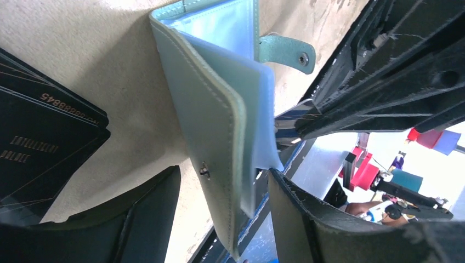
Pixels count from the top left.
Prompt: If you stood where the camera is, facing the same way, which way, right or left, would you turn your head to look straight at the black VIP card at (21, 79)?
Response: left

Prompt: Were the black VIP card at (21, 79) dragged directly toward the gripper, would it drift right or left in this view?
Response: right

